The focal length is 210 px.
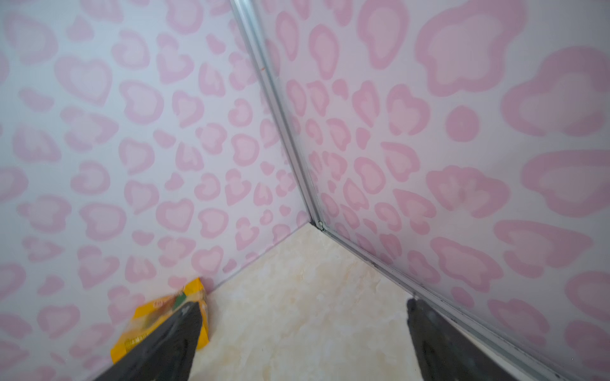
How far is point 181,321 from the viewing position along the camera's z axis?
8.3cm

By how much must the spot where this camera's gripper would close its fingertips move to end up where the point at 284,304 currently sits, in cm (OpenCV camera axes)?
(-3.4, 15.3, 31.6)

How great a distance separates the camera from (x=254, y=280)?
0.489 m

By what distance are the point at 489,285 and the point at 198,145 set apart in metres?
0.555

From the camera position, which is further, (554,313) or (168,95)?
(168,95)

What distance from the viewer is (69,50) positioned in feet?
1.135

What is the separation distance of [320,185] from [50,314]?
23.18 inches

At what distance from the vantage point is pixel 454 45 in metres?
0.206

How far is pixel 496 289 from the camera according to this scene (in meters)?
0.287

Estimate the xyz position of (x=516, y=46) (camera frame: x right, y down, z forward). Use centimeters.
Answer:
(17.4, -11.1, 17.4)

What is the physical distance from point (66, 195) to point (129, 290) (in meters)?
0.209

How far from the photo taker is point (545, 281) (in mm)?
235

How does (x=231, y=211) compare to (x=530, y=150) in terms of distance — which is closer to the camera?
(x=530, y=150)

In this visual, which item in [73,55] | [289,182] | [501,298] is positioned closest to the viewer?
[501,298]

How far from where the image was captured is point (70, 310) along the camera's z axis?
409mm

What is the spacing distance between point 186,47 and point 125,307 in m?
0.519

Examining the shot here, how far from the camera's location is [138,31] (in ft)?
1.247

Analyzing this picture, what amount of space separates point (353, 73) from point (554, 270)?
1.051 feet

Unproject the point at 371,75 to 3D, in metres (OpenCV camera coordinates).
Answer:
(0.094, -0.149, 0.293)

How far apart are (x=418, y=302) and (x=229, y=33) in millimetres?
543

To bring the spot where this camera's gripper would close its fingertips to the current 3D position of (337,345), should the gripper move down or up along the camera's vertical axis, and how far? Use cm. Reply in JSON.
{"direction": "down", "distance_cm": 16.5}

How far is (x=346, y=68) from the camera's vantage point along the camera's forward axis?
1.056 ft

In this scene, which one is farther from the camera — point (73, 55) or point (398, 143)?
point (73, 55)

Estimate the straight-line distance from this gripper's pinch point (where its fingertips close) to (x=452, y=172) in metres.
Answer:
0.263

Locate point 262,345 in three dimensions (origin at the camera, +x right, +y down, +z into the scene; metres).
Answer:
(-0.069, 0.243, 0.359)

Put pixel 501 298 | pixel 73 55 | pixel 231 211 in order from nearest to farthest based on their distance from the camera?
pixel 501 298, pixel 73 55, pixel 231 211

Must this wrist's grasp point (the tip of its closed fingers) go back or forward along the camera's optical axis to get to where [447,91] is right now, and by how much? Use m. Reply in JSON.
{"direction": "forward", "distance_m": 0.135}
